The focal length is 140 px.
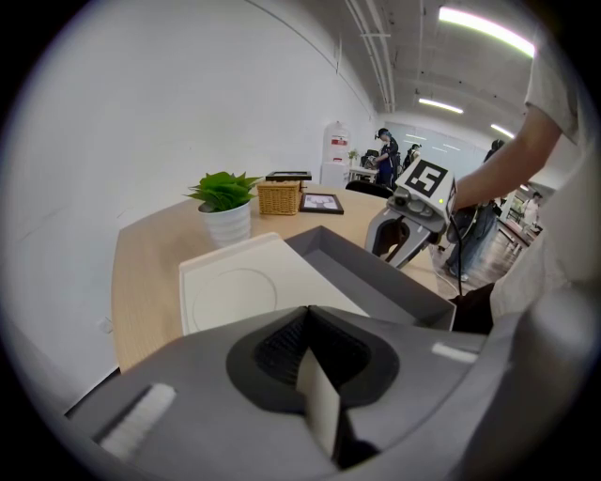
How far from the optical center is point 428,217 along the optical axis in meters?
0.17

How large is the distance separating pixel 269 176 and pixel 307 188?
1.116 feet

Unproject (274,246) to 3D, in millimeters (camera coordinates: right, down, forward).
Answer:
(-38, 9, 189)

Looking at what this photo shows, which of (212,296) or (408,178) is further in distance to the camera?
(408,178)

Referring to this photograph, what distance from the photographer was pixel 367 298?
0.657ft

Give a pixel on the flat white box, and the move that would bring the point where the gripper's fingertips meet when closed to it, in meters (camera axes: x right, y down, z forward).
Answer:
(244,287), offset (-0.066, -0.006, 0.022)

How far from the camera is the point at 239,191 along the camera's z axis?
9.35 inches

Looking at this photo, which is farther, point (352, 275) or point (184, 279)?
point (352, 275)

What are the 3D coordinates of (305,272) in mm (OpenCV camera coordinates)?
(4, 37, 154)

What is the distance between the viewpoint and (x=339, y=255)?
262mm

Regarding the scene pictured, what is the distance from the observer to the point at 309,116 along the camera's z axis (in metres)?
1.15

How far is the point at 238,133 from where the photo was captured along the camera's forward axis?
70.2 centimetres

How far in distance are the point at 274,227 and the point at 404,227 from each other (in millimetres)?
302

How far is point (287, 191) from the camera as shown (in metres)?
0.41

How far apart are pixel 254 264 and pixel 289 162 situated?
49.53 inches

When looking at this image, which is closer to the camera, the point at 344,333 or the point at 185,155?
the point at 344,333

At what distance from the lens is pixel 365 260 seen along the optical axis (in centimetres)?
22.0

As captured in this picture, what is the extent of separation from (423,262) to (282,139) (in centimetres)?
122.3
